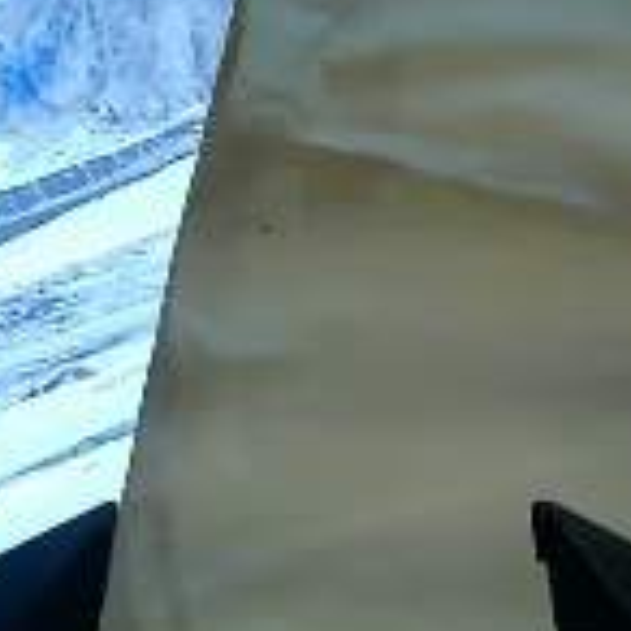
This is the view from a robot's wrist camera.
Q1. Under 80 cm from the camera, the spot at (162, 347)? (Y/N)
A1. Y

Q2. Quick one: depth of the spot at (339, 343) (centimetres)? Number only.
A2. 39.1

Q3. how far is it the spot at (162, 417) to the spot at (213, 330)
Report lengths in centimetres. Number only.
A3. 3.7

